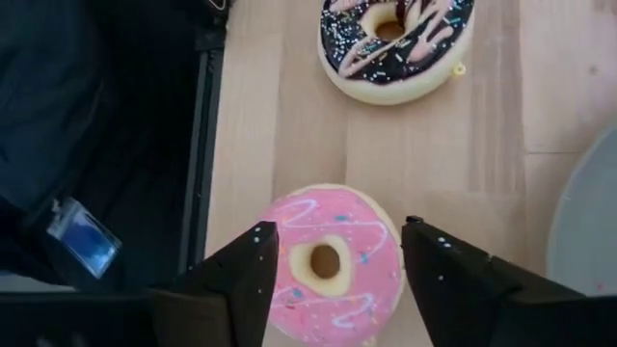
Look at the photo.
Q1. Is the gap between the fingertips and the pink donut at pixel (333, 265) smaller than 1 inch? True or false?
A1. false

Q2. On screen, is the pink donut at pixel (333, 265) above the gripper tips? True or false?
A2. false

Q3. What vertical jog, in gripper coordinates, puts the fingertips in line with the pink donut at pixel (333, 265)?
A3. 48 mm down

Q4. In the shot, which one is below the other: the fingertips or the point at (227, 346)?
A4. the point at (227, 346)

